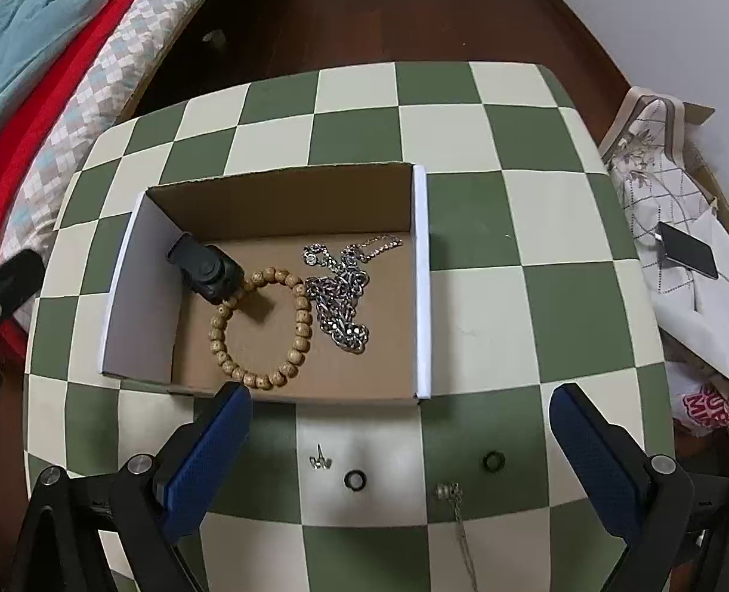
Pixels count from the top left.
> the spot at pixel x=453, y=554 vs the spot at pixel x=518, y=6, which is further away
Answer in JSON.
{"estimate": "spot at pixel x=518, y=6"}
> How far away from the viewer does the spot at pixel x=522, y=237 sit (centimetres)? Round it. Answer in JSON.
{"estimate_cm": 24}
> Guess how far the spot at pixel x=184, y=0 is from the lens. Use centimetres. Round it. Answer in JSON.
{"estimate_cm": 55}
